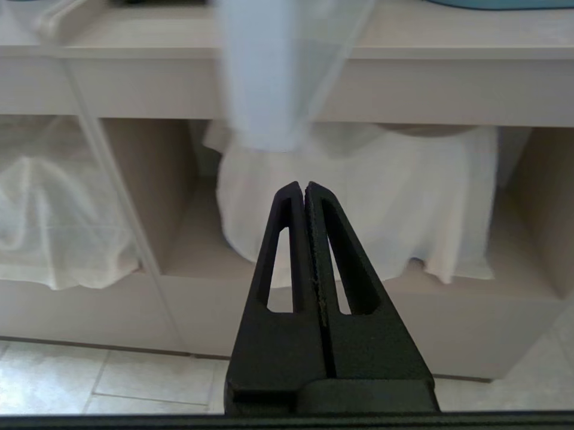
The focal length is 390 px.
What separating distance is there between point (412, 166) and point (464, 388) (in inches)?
28.16

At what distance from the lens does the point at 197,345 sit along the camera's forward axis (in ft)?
3.46

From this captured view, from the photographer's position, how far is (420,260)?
33.34 inches

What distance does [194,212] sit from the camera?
955 millimetres

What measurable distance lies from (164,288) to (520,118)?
73.8cm

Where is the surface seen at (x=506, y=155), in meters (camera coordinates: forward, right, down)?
(0.956, 0.531, -0.144)

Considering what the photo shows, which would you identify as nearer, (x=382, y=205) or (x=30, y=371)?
(x=382, y=205)

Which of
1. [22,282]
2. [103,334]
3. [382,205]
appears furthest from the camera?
[103,334]

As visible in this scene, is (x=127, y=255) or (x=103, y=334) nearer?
(x=127, y=255)

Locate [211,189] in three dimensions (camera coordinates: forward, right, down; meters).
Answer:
(1.022, -0.200, -0.069)

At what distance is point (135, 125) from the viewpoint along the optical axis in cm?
67.8

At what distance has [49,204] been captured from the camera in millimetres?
802

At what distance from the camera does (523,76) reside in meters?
0.47

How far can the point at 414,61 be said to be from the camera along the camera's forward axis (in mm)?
460

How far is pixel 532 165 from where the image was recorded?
900mm

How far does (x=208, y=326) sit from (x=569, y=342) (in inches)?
40.26

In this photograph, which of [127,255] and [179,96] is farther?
[127,255]

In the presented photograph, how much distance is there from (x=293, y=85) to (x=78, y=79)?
41.3cm

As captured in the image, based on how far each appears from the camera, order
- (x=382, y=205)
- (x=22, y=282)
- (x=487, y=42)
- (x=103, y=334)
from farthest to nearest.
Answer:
1. (x=103, y=334)
2. (x=22, y=282)
3. (x=382, y=205)
4. (x=487, y=42)

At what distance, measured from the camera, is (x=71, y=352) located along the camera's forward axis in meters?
1.12

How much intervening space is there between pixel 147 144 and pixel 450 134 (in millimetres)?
543

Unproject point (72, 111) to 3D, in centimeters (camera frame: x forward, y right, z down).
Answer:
(55.8, -31.7, -15.2)

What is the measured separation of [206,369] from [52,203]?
1.983ft
